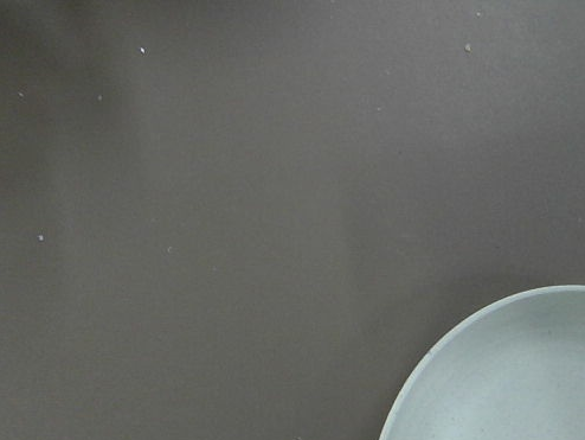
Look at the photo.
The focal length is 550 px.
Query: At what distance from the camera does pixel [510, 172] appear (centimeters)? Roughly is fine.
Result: 29cm
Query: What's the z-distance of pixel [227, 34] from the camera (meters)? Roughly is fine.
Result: 0.30m
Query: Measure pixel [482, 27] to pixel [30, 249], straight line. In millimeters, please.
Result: 267mm
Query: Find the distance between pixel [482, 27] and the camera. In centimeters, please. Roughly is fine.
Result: 31cm
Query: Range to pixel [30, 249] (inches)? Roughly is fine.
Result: 10in
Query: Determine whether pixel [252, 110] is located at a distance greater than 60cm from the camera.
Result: No
